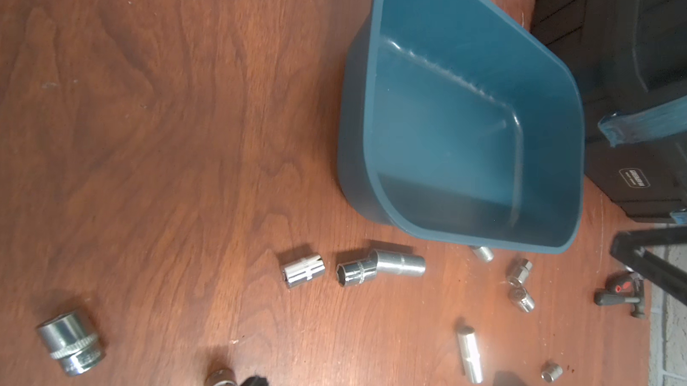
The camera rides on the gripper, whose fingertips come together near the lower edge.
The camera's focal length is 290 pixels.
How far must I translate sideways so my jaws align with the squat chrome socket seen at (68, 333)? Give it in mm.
Left by 143 mm

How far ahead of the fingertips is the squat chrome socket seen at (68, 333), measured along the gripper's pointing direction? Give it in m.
Approx. 0.03 m

